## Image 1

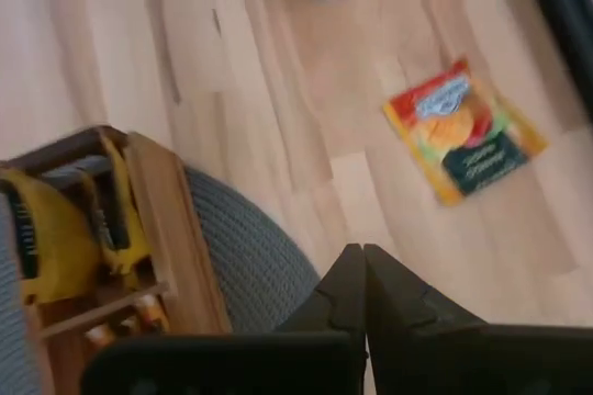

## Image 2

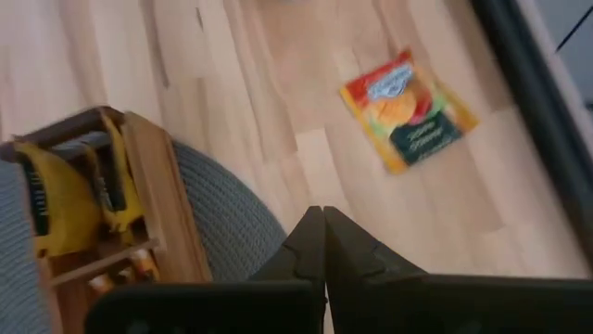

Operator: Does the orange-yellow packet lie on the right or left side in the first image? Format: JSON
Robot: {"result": "right"}
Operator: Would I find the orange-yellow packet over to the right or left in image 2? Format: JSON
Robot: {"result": "right"}
